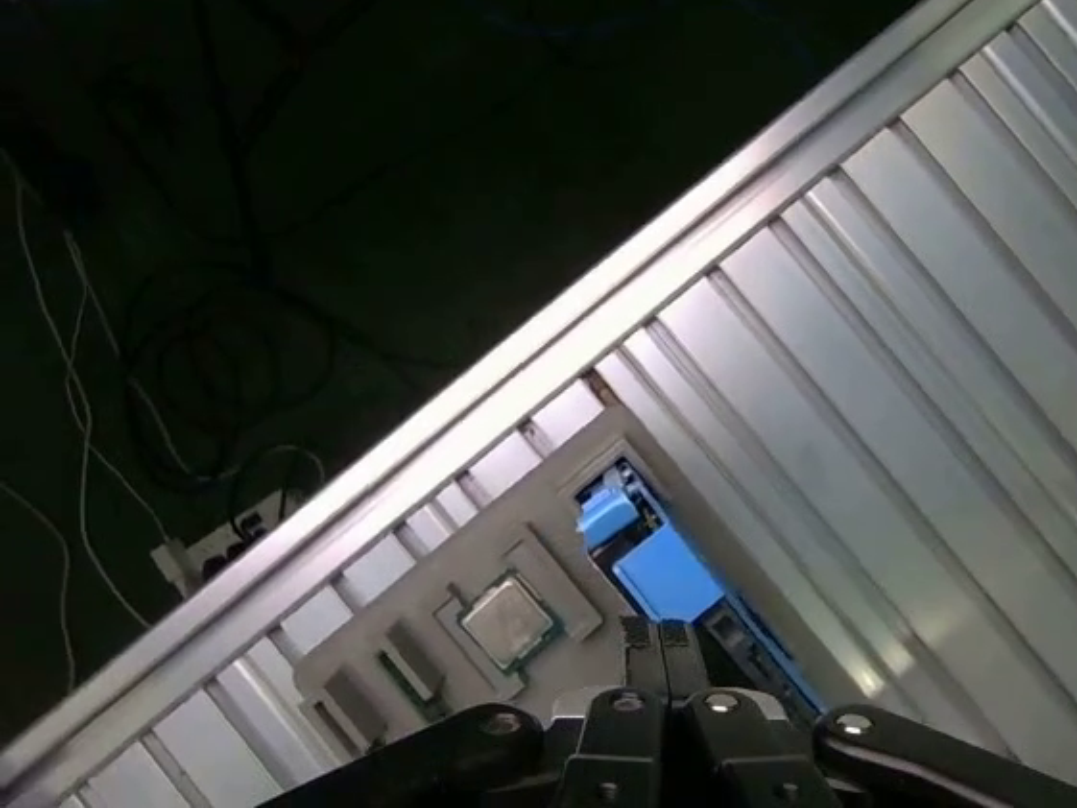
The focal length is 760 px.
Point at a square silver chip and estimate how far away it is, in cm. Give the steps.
Pixel: (509, 617)
Edges: (484, 596), (533, 650)
Apparent span = sqrt((533 - 484)^2 + (650 - 596)^2) = 73 px
Actual span ≈ 3.4 cm
Distance from the camera = focal length * actual span / apparent span = 760 * 3.4 / 73 = 35.4 cm
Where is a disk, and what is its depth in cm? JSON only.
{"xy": [663, 567], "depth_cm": 21.4}
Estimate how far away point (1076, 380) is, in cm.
37.7
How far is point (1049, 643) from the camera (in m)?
0.37
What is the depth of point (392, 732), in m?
0.36
